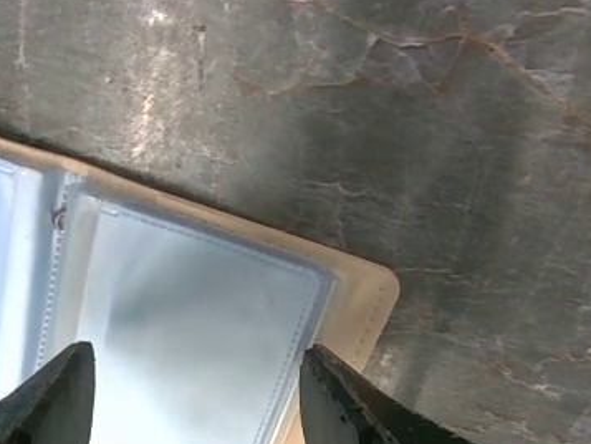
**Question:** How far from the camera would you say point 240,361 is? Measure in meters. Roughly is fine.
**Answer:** 0.16 meters.

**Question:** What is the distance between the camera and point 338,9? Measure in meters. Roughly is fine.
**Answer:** Roughly 0.13 meters.

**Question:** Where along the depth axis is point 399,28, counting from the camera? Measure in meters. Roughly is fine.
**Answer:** Looks like 0.13 meters.

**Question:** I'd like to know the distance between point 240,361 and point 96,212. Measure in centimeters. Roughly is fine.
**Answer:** 5 centimeters

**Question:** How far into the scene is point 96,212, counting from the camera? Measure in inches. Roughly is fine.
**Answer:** The depth is 6 inches.

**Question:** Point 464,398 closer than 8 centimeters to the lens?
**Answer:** no

